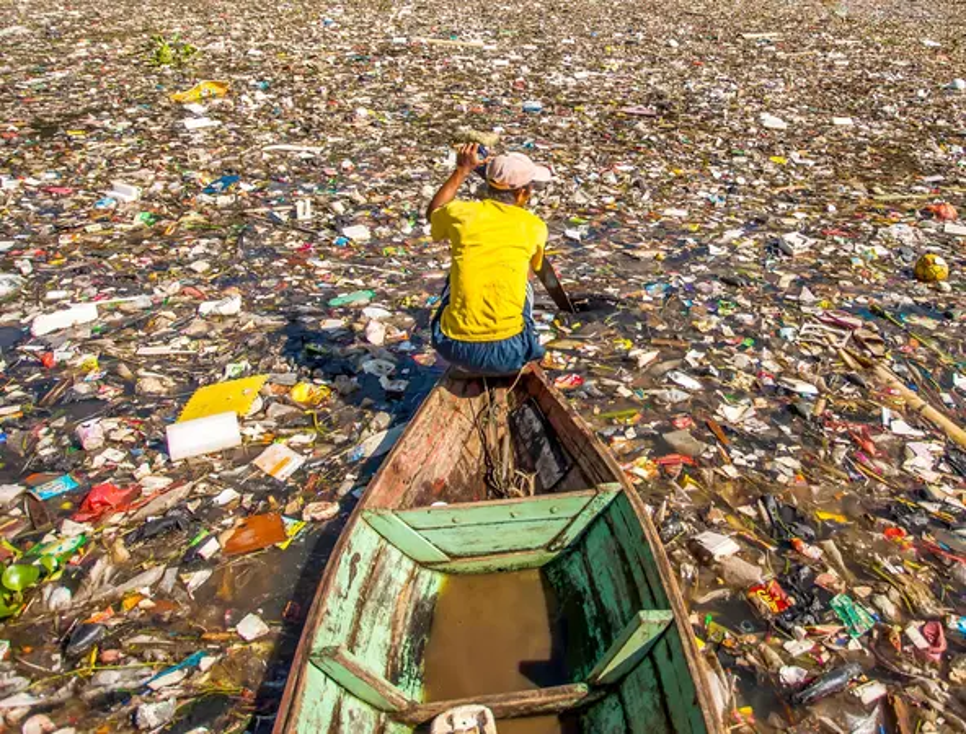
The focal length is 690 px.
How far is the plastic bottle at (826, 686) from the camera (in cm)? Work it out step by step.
Opposite edges: (792, 702), (860, 667)
Actual size ≈ 36.3 cm
Apparent size = √((860 - 792)² + (702 - 667)²) = 76 px
Distance from the camera = focal length × actual size / apparent size = 690 × 36.3 / 76 = 329.6 cm
